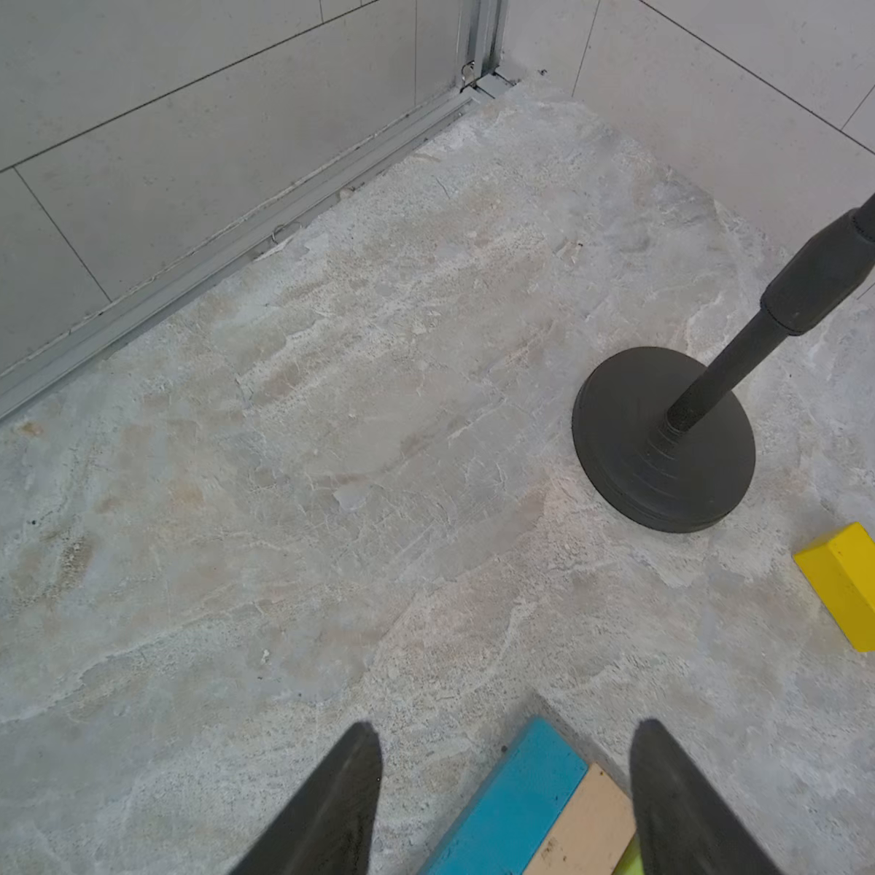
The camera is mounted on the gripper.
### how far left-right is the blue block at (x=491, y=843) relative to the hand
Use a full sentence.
Measured sideways from the fingers, the position of the blue block is 0.6 cm to the left.

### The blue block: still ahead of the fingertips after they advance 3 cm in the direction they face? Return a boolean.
True

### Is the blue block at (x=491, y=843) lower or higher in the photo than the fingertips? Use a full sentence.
In the photo, the blue block at (x=491, y=843) appears lower than the fingertips.

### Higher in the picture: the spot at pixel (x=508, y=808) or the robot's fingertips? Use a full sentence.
In the picture, the robot's fingertips appear higher than the spot at pixel (x=508, y=808).

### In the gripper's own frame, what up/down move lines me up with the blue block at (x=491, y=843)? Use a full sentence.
In the tool frame, the vertical correction needed to align with the blue block at (x=491, y=843) is 12.6 cm down.

